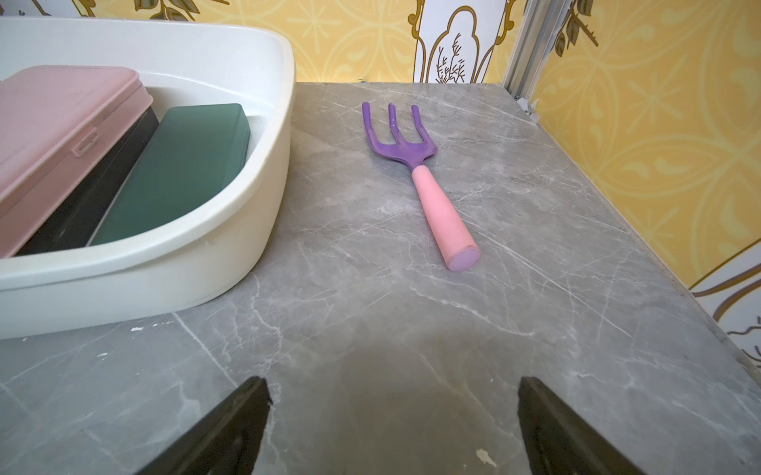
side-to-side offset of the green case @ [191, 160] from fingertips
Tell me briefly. 16cm to the left, more or less.
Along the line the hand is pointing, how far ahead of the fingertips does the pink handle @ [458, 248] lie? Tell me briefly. About 11cm, forward only.
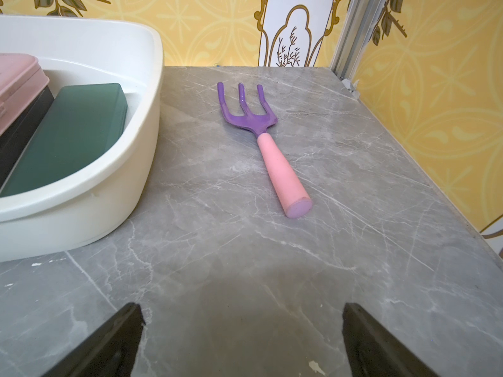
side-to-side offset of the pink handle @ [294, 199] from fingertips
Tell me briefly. 5cm to the right, more or less.
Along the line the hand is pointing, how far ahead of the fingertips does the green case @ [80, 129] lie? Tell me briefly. About 16cm, forward only.
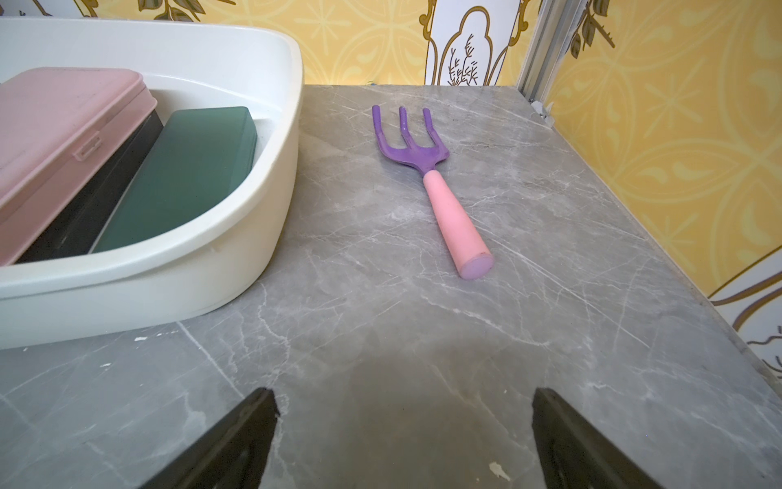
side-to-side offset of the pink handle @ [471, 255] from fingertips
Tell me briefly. 5cm to the right, more or less.
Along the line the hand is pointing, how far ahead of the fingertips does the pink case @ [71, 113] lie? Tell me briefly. About 15cm, forward only.
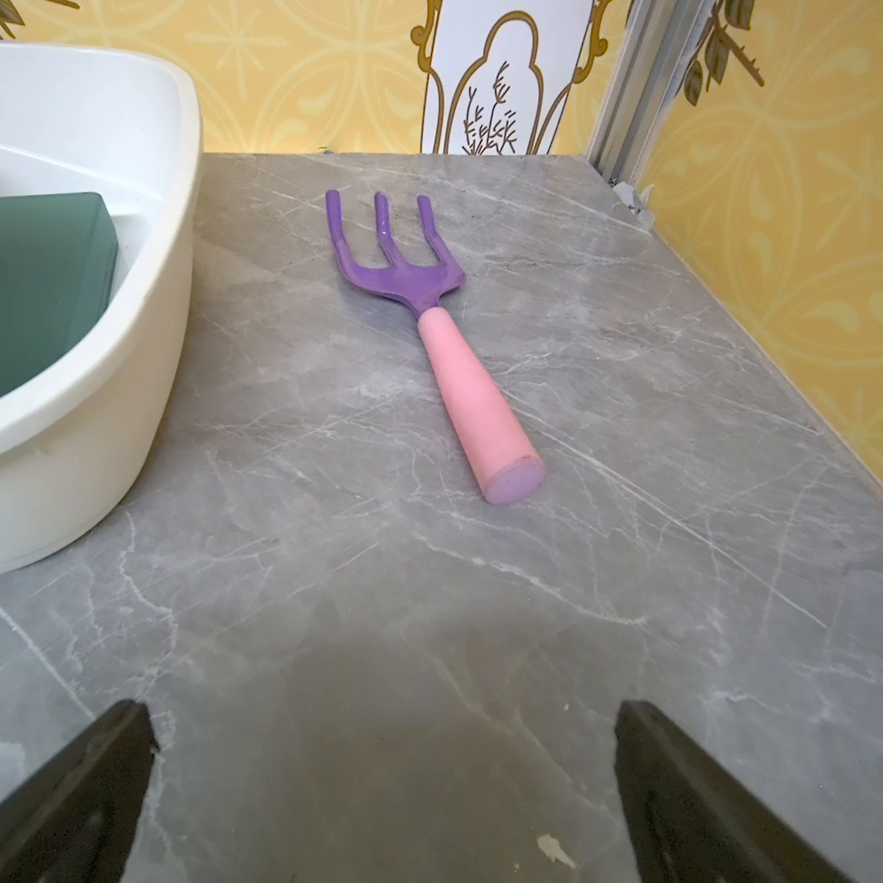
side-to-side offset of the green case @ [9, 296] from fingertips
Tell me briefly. 16cm to the left, more or less.
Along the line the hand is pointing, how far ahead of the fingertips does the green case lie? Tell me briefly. About 16cm, forward only.
